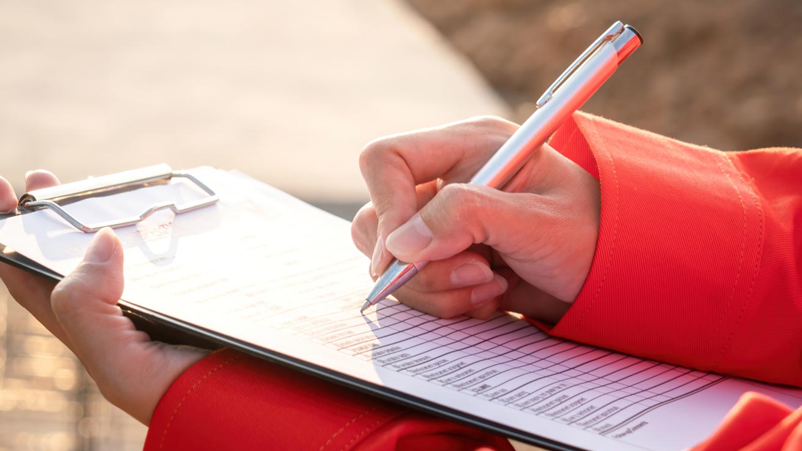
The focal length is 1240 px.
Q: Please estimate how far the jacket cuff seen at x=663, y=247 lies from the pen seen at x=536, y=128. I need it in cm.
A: 6 cm or so.
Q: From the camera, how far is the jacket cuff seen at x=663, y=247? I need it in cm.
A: Approximately 42 cm.
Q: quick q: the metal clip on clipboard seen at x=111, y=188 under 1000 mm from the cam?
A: yep
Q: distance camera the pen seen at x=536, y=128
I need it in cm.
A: I'd say 43 cm.
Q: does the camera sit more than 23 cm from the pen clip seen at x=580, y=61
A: yep
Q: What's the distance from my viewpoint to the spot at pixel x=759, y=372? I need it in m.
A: Around 0.42 m.
